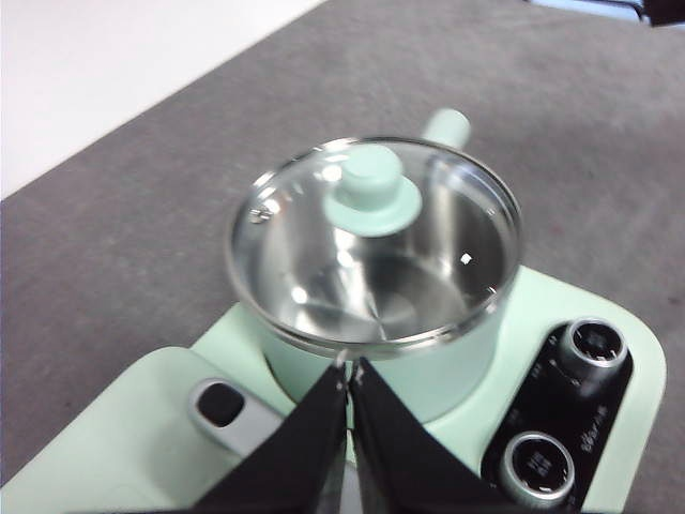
Okay, the surface at x=192, y=223 versus the surface at x=635, y=303: which one's closer to the camera? Answer in a sentence.
The surface at x=635, y=303 is the nearer one.
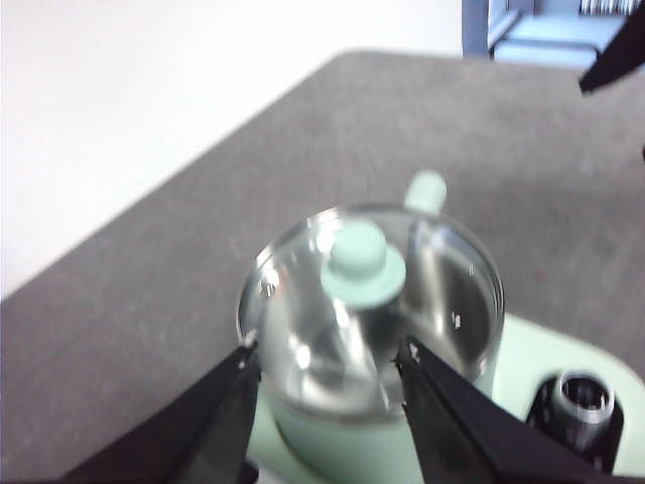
Okay, the surface at x=391, y=211 versus the surface at x=165, y=252: which one's closer to the camera? Answer in a sentence.
The surface at x=391, y=211 is the nearer one.
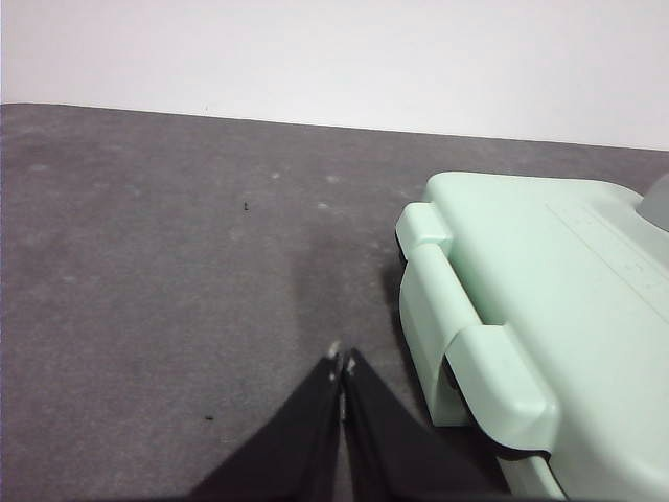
Okay, the surface at x=475, y=450 versus the surface at x=309, y=23: which one's closer to the camera? Answer in a sentence.
The surface at x=475, y=450 is the nearer one.
